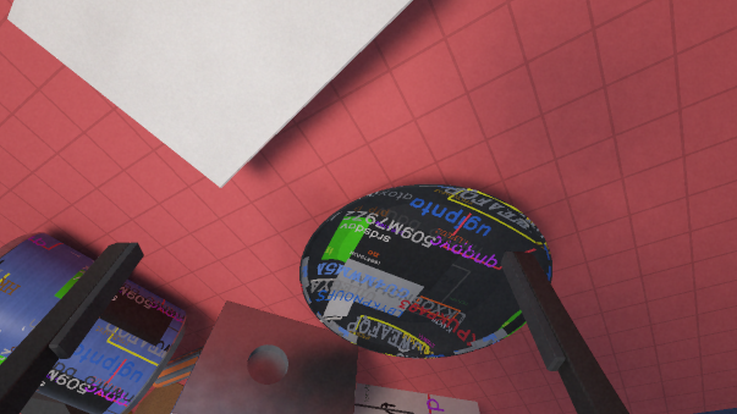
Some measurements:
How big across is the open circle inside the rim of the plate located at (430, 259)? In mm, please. about 140 mm
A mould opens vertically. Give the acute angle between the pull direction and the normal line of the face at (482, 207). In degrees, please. about 31°
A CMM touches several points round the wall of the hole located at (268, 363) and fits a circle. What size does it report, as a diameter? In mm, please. about 27 mm
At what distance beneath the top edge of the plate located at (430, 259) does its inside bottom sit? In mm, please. about 14 mm
